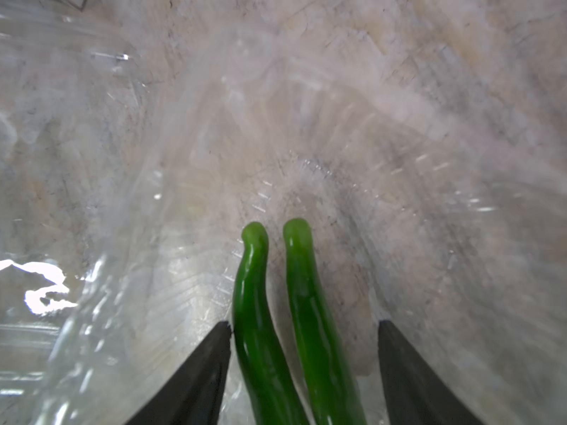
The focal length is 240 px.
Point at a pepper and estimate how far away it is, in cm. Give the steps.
Position in the image: (331, 384)
Endpoints: (295, 331), (333, 320)
Apparent size = sqrt((333 - 295)^2 + (331 - 320)^2) = 40 px
True size: about 1.6 cm
Distance from the camera = focal length * true size / apparent size = 240 * 1.6 / 40 = 9.6 cm
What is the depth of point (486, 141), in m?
0.120
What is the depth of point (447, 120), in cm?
12.3
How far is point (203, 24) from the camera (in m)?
0.142
